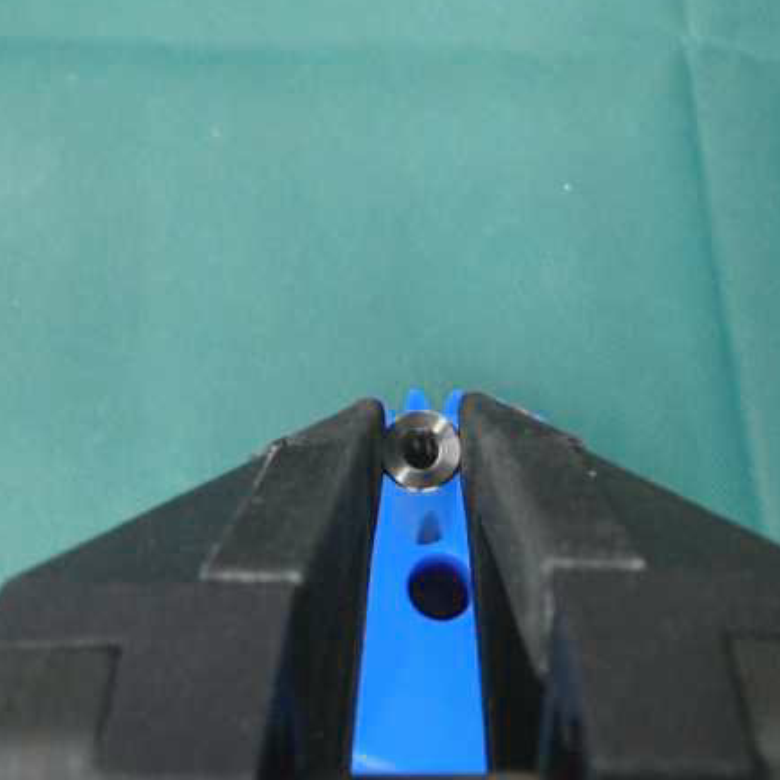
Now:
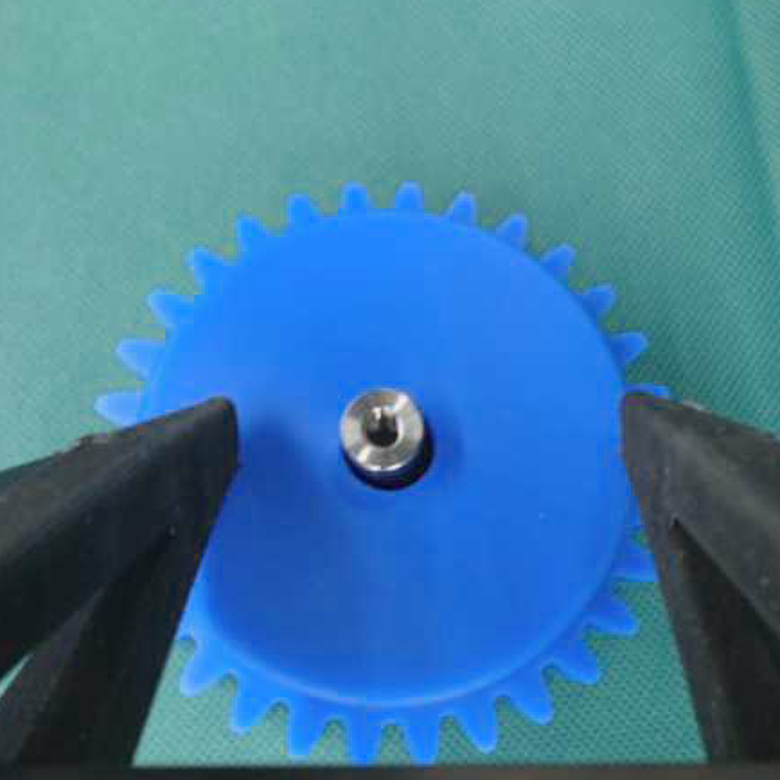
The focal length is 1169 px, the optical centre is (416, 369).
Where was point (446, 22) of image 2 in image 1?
[490, 235]
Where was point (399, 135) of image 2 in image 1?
[451, 324]
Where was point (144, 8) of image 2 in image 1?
[255, 215]
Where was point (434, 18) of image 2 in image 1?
[480, 232]
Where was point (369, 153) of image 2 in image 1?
[426, 338]
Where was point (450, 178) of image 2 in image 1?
[489, 360]
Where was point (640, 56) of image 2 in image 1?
[641, 269]
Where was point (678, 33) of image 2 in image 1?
[671, 251]
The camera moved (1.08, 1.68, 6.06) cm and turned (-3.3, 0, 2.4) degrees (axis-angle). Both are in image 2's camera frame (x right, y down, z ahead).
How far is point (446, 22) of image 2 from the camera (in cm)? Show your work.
Match in image 1: (490, 235)
Lens distortion: small
With the camera's turn undone = (490, 235) rotated by (3.3, 0, -2.4) degrees = (483, 163)
Disparity in y = 163 - 22 = 141 px
Pixels from centre = 163 - 369 = -206 px
Depth = (focal length * move down - pixels from centre * move ahead) / disparity = (1169 * 1.68 - (-206) * 6.06) / 141 = (1963.92 - (-1248.36)) / 141 = 3212.28 / 141 = 22.8 cm
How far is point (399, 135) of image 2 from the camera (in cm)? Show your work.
Match in image 1: (451, 324)
Lens distortion: small
With the camera's turn undone = (451, 324) rotated by (3.3, 0, -2.4) degrees = (448, 255)
Disparity in y = 255 - 135 = 120 px
Pixels from centre = 255 - 369 = -114 px
Depth = (focal length * move down - pixels from centre * move ahead) / disparity = (1169 * 1.68 - (-114) * 6.06) / 120 = (1963.92 - (-690.84)) / 120 = 2654.76 / 120 = 22.1 cm
